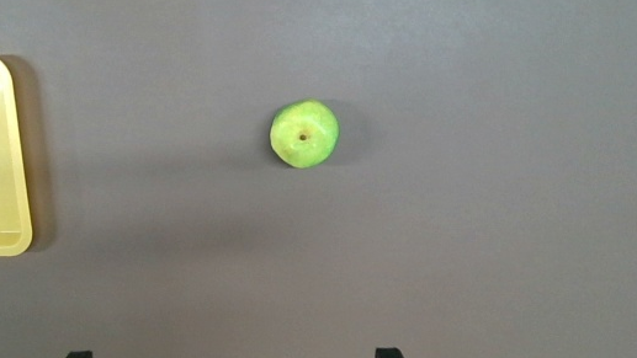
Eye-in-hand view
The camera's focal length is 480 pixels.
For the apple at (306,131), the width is 0.08 m.
